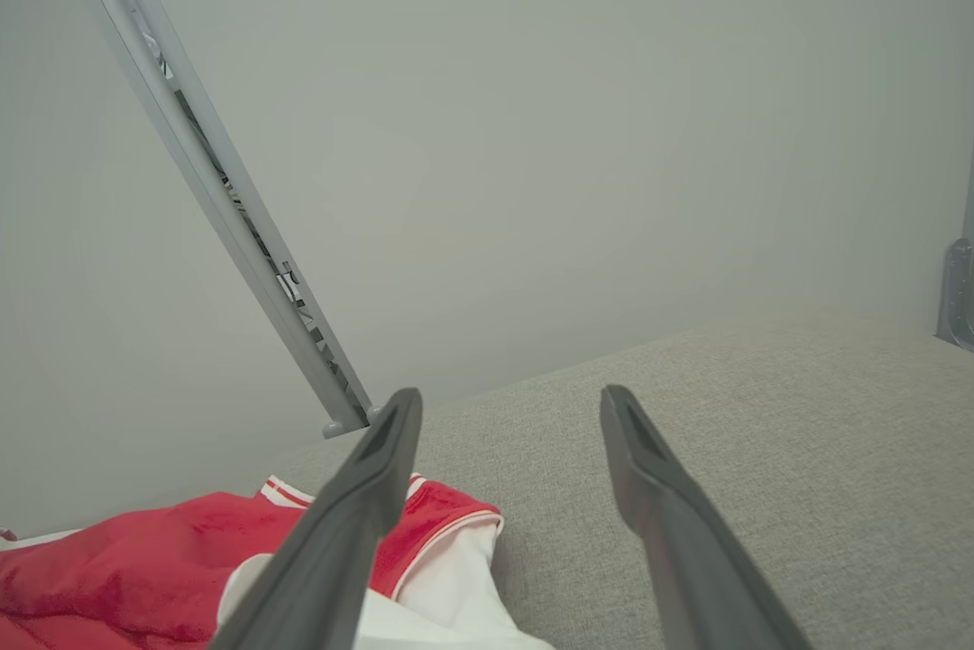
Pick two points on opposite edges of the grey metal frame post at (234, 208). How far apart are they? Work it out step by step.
Actual size ≈ 7.1 cm
Edge pixels: (210, 221), (259, 195)
Size in pixels = √((259 - 210)² + (221 - 195)²) = 55 px
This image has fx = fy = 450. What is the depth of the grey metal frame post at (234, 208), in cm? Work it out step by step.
Distance from the camera = focal length × actual size / size in pixels = 450 × 7.1 / 55 = 58.1 cm
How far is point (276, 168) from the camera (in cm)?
56.2
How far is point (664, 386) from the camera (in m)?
0.335
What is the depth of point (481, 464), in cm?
30.9
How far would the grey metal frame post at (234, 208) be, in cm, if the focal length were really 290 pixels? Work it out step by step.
Distance from the camera = focal length × actual size / size in pixels = 290 × 7.1 / 55 = 37.4 cm
